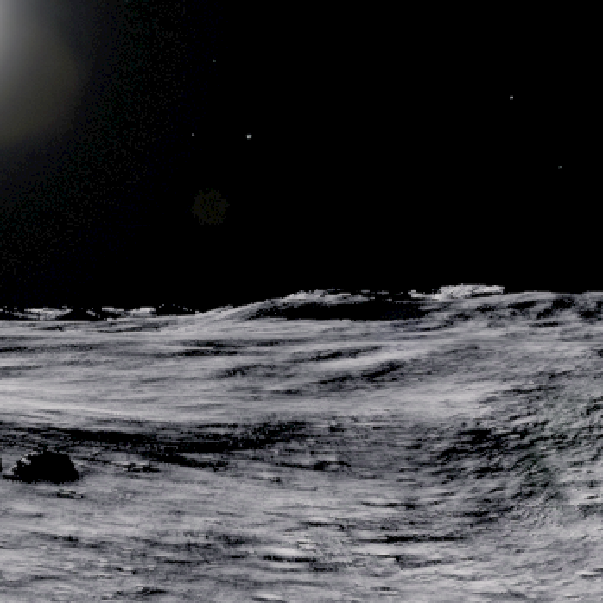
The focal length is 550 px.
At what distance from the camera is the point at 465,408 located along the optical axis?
1897 inches

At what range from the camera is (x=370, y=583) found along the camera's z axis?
1608cm

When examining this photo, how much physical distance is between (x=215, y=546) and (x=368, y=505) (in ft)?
32.0

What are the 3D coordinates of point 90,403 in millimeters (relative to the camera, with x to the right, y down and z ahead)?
(-15957, 7694, 42107)

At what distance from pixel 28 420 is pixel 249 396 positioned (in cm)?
2372

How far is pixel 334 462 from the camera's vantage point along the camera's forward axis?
31555 millimetres

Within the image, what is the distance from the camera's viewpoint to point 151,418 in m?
37.7

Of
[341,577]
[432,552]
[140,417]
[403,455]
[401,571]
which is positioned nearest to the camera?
[341,577]

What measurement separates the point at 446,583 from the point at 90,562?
9926 mm

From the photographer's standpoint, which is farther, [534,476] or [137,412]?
[137,412]

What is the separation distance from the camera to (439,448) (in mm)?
35809

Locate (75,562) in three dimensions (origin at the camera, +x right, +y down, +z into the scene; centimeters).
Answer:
(-541, 621, 1357)

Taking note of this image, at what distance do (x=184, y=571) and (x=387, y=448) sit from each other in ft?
74.4

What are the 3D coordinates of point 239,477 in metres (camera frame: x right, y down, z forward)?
(-3.00, 8.38, 26.96)

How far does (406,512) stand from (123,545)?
43.2ft

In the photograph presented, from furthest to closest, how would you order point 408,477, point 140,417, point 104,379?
point 104,379 → point 140,417 → point 408,477

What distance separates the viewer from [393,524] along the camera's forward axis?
2261cm

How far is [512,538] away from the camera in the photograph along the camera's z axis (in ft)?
71.7

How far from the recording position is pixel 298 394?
54590 millimetres

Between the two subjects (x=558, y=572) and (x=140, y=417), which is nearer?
(x=558, y=572)

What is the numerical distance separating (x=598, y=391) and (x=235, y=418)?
35.7 metres

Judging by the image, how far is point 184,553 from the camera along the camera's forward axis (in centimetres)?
1597

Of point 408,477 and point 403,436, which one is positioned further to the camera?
point 403,436
